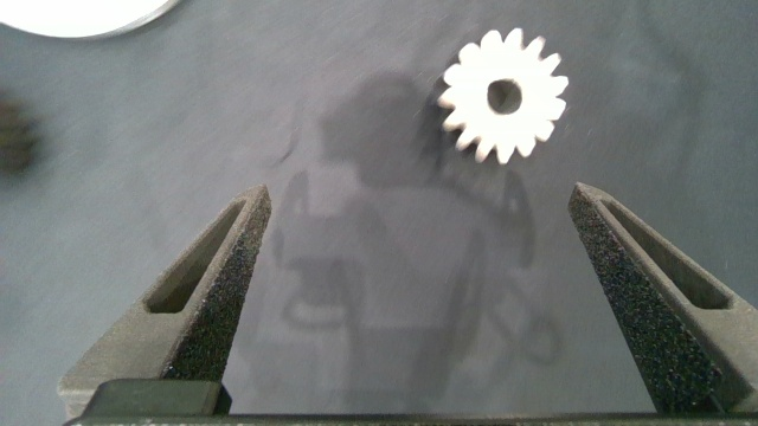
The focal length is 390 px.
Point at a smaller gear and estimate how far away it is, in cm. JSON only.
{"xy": [501, 98], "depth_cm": 17.8}
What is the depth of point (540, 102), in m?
0.17
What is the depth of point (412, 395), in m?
0.22
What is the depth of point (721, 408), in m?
0.07
